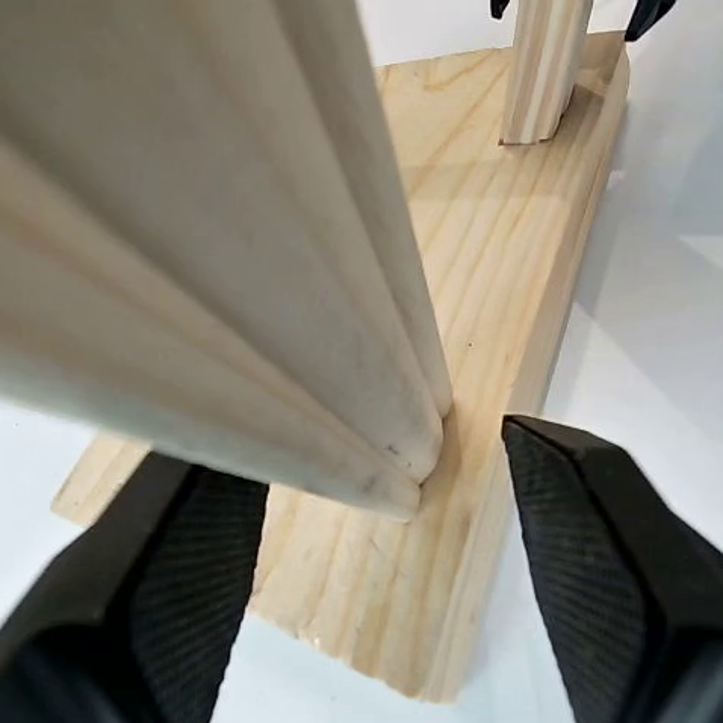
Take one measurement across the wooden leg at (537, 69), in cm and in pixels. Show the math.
Actual span ≈ 2.3 cm
Edge pixels: (513, 65), (574, 76)
Apparent span = sqrt((574 - 513)^2 + (76 - 65)^2) = 62 px
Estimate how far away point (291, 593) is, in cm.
12.2
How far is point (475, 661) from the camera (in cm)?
11.1
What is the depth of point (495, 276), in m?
0.16
